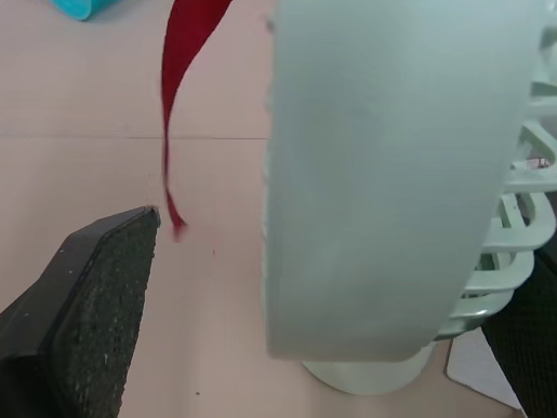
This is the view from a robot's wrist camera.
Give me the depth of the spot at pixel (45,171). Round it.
28 centimetres
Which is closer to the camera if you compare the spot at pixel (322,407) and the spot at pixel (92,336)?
the spot at pixel (92,336)
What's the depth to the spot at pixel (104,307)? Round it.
7 centimetres
